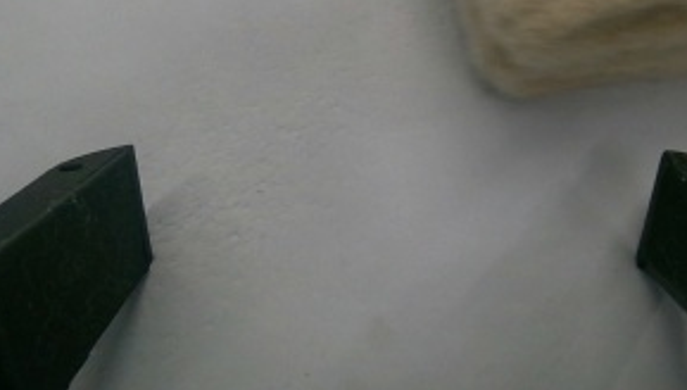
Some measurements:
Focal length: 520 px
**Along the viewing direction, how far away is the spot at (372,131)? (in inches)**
about 4.2 in

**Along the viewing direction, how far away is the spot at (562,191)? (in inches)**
about 4.0 in

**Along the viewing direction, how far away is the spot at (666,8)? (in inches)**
about 3.1 in

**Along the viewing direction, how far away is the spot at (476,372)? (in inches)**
about 3.5 in

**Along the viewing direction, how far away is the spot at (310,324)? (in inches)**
about 3.6 in

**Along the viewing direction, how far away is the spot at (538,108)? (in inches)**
about 4.3 in

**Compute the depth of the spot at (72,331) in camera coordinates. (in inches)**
about 2.7 in

